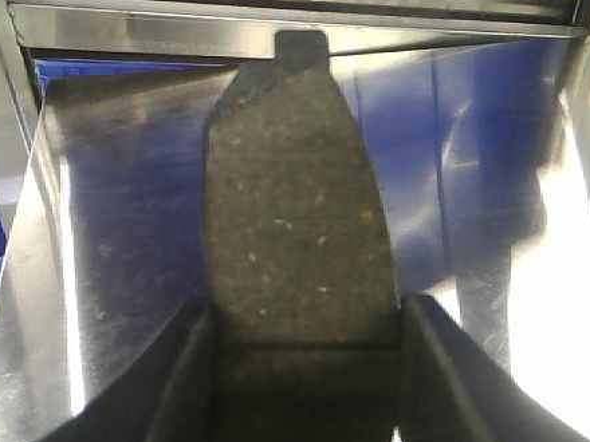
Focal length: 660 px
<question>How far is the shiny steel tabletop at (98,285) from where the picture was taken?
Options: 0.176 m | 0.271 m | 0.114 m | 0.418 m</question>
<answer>0.418 m</answer>
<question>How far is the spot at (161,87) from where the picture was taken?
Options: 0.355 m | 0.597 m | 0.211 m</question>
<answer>0.597 m</answer>
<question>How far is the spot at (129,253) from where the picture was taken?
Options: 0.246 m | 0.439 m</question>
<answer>0.439 m</answer>
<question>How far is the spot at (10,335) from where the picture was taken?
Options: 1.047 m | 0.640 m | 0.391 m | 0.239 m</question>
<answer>0.391 m</answer>
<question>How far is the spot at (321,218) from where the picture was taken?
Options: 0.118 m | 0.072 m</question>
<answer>0.118 m</answer>
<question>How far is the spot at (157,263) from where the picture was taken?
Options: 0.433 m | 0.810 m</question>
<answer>0.433 m</answer>
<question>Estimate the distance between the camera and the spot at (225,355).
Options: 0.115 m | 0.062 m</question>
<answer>0.115 m</answer>
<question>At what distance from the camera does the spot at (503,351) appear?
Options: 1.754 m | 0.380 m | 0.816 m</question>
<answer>0.380 m</answer>
